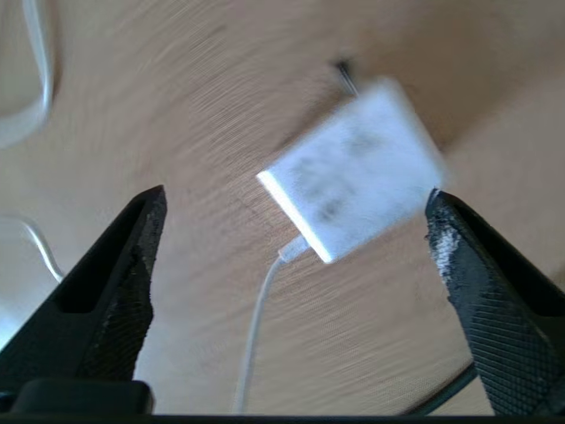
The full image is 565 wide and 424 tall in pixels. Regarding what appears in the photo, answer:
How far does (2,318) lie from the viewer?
206 mm

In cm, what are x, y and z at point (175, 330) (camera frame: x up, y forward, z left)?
(-6.3, 20.0, 5.7)

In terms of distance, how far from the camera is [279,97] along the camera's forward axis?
16.1 centimetres

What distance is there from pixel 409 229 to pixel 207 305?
0.105 meters

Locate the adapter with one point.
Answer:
(358,171)

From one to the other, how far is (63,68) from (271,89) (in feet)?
0.302

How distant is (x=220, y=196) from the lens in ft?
0.578

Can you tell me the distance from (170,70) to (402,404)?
199 mm

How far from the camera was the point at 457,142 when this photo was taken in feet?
0.537

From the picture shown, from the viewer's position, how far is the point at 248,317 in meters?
0.194

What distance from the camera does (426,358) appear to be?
0.193m

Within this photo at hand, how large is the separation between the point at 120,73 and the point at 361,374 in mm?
185

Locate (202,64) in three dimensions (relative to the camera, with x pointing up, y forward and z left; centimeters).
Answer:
(6.1, 15.8, 3.3)

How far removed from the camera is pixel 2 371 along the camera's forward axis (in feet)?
0.190

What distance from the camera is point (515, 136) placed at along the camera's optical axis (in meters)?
0.163
